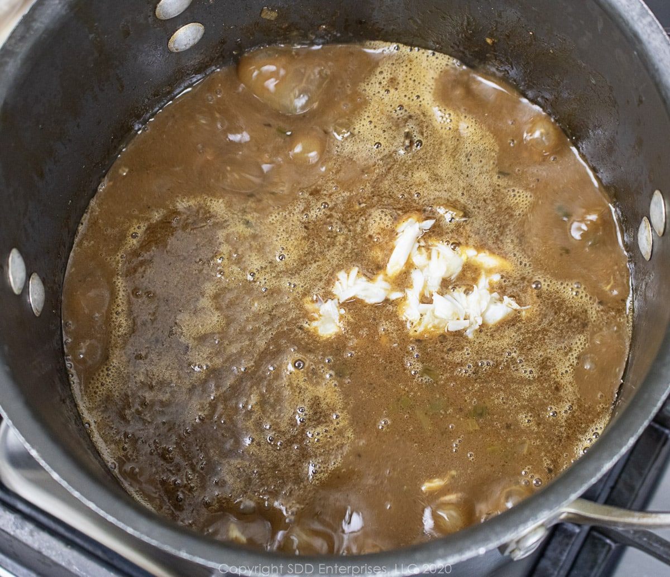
distance between the white crab meat chunk near (406, 244) and the simmering liquid near (344, 301) = 3.5 centimeters.
depth to the white crab meat chunk near (406, 244) = 41.3 centimeters.
real distance point (428, 153) to the metal rivet near (16, 271) = 17.8 centimeters.
point (428, 153) z-depth = 43.1 centimeters.
point (135, 323) to point (43, 265) dist = 4.3 centimeters.
estimated depth of the simmering liquid = 40.8 centimeters.
the metal rivet near (16, 271) camera range = 37.1 centimeters.
camera range to point (43, 265) = 39.5 centimeters.
